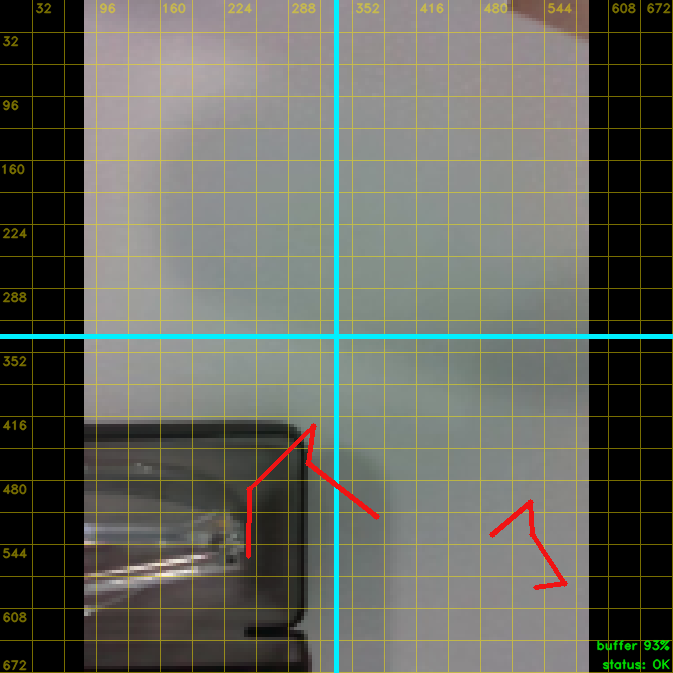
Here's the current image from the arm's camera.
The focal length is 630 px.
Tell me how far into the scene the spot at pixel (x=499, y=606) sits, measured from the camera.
approx. 23.4 cm
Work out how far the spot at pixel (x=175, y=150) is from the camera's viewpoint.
approx. 20.8 cm
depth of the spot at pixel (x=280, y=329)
approx. 21.7 cm
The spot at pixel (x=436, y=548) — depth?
approx. 23.0 cm
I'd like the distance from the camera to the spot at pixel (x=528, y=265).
approx. 21.7 cm
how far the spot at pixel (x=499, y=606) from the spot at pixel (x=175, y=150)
approx. 19.5 cm
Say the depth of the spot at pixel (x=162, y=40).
approx. 20.3 cm
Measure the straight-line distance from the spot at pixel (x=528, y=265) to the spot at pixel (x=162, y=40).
approx. 13.9 cm
